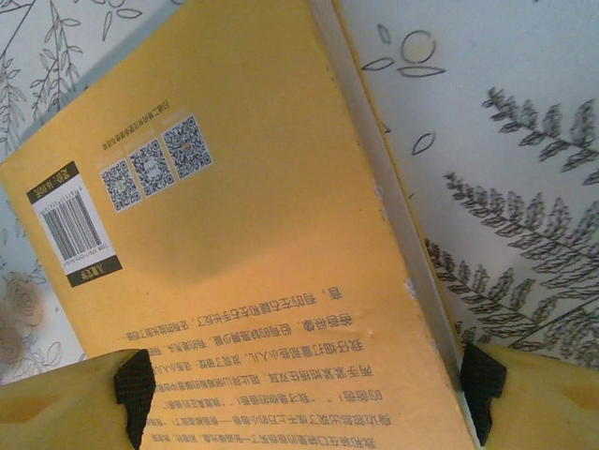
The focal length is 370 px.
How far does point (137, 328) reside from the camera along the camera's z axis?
12.7 centimetres

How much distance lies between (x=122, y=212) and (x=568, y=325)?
0.127 metres

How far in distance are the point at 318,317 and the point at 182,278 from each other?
0.147 ft

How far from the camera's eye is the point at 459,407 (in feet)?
0.283

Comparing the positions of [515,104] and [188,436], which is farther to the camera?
[188,436]

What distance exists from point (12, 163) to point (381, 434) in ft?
0.503

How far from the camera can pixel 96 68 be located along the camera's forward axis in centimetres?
12.3

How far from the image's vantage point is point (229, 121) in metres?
0.090

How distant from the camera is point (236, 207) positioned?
9.6 centimetres

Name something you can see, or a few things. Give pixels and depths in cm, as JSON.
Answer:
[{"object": "flat yellow paperback book", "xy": [262, 234], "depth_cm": 9.5}]

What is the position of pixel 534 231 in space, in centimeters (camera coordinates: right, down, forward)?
(5.4, 0.1, 8.4)

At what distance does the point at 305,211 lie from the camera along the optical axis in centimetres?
8.8

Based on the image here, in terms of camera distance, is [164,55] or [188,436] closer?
[164,55]

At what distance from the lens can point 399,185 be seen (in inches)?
3.64

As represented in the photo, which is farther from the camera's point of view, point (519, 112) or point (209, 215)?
point (209, 215)

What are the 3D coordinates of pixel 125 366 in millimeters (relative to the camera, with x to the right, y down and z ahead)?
(-39, 32, 81)

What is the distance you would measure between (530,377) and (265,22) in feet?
0.303

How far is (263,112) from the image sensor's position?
8.6 centimetres
